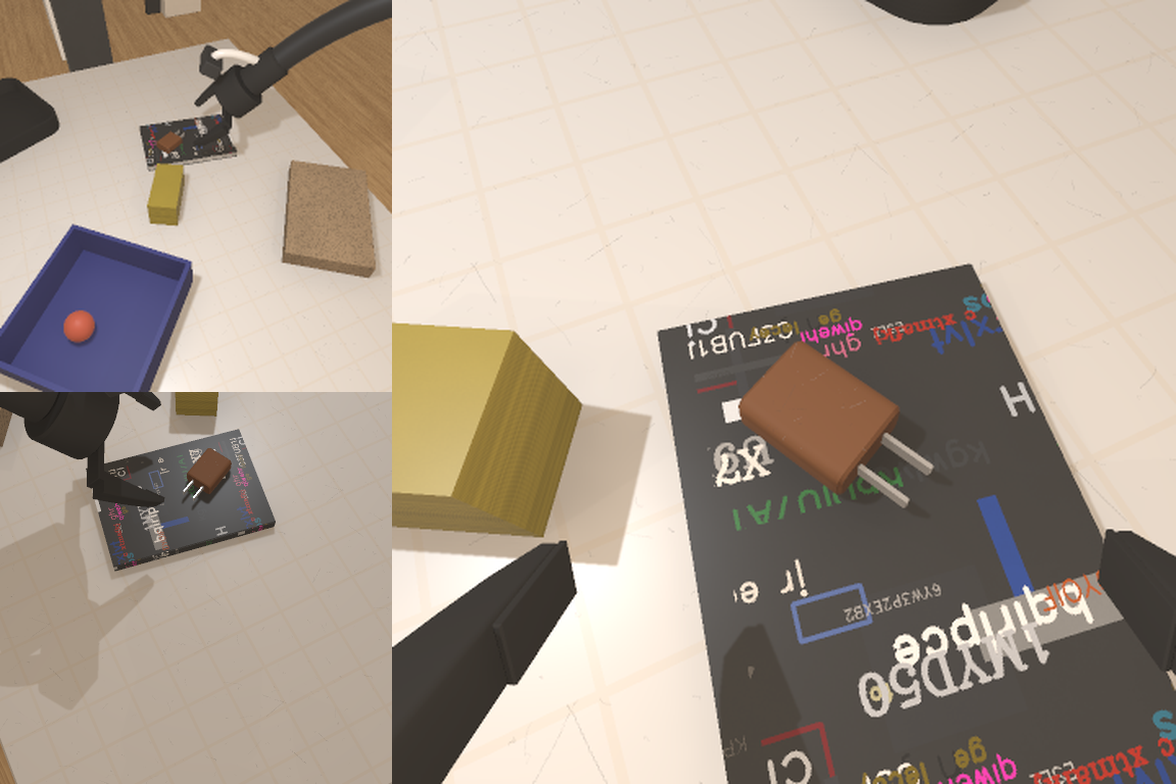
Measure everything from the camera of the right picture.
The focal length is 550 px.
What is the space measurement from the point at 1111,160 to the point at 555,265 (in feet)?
0.81

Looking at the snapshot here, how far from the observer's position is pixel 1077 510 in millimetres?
163

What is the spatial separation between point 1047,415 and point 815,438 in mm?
90

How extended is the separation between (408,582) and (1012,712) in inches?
7.15

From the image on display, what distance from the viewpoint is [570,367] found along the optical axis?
0.695 ft

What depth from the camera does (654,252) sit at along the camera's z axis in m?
0.23

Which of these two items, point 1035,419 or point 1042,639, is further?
point 1035,419

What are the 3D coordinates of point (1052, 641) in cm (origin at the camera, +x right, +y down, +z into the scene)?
(7.5, 6.9, 14.8)

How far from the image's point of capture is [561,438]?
191mm

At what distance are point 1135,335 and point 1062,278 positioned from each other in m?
0.04

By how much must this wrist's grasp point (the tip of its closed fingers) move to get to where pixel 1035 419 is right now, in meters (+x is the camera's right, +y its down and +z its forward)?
(0.072, -0.025, 0.065)

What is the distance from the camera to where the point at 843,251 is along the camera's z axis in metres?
0.23

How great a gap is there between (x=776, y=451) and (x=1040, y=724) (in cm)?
10.5

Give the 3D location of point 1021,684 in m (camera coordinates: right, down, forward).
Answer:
(0.064, 0.079, 0.144)

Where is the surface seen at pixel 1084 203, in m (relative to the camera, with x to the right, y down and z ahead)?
(0.132, -0.083, 0.232)

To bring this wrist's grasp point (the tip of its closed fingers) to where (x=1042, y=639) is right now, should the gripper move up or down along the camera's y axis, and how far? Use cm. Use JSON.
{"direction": "down", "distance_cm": 3.5}

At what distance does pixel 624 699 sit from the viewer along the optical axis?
0.16 meters

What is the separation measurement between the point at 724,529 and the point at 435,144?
233 millimetres

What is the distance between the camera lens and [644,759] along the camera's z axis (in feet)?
0.51

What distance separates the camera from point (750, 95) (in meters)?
0.27

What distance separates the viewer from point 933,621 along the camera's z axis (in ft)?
0.50
